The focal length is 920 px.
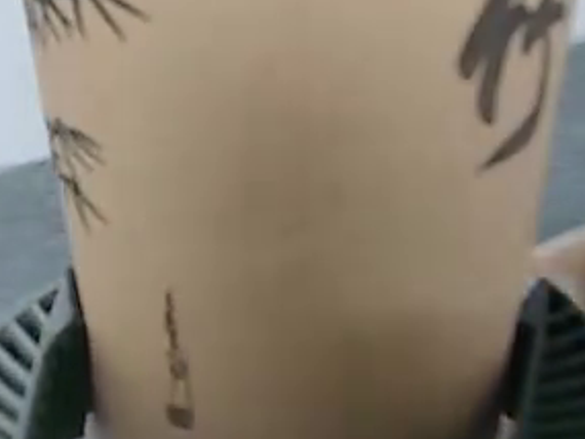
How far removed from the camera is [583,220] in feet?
1.673

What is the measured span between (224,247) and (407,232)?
0.66 inches

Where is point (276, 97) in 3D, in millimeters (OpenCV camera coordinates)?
(-1, -10, 78)

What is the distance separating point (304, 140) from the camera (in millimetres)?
80

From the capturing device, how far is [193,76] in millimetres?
78

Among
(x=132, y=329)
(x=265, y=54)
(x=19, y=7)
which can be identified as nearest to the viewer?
(x=265, y=54)

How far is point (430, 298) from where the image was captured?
0.092m

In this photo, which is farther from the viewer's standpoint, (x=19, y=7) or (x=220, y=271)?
(x=19, y=7)

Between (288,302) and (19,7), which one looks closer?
(288,302)

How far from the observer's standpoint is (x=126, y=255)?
0.302 ft

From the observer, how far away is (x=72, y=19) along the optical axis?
0.082 m

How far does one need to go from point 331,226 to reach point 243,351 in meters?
0.017

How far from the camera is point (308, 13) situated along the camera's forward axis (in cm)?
7.4

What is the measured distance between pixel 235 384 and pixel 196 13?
3.8 centimetres

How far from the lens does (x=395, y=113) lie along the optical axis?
0.262 feet

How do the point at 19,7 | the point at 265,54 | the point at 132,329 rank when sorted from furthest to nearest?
the point at 19,7 → the point at 132,329 → the point at 265,54

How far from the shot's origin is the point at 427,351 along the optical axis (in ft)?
0.313

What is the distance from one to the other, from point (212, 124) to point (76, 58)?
0.015 metres

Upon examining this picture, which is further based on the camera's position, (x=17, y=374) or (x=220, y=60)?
(x=17, y=374)

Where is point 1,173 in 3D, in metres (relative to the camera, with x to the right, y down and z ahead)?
(-0.158, -0.024, 0.488)

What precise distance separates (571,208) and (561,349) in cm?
42.3

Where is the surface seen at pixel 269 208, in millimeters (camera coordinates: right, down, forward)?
(-2, -1, 83)

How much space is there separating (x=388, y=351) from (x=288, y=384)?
0.034ft
